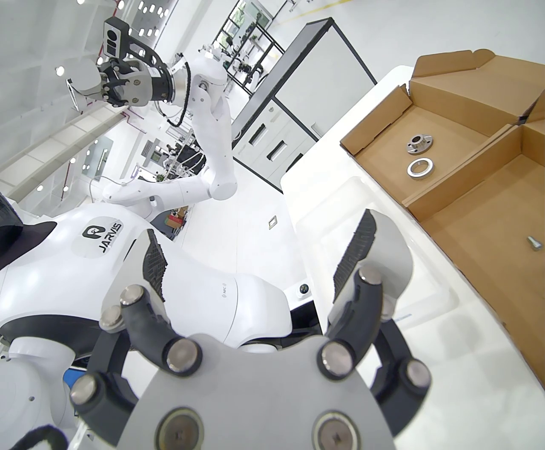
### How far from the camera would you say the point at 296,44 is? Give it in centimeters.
It's about 89.9 cm away.

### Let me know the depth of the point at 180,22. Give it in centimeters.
Looks like 412.8 cm.

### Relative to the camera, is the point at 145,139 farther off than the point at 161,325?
yes

